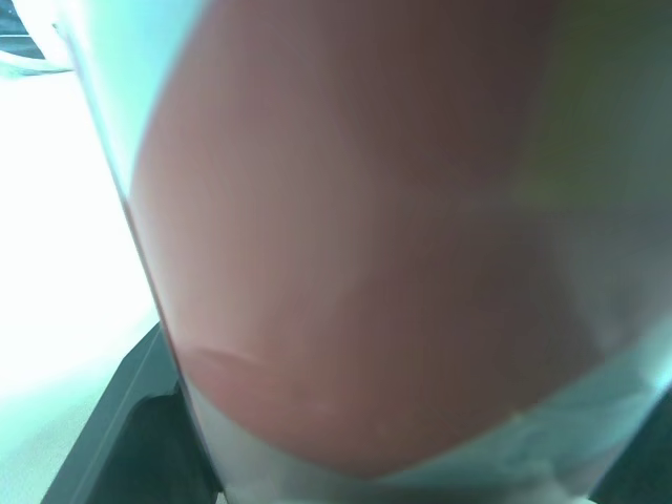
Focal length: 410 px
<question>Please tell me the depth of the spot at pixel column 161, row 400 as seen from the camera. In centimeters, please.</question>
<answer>Around 6.3cm.</answer>
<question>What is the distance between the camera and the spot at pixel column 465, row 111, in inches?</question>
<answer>Roughly 1.8in from the viewpoint.</answer>
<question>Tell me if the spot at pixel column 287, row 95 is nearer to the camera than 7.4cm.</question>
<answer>yes</answer>
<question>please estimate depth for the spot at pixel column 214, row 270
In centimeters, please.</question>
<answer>I'd say 5.7cm.</answer>
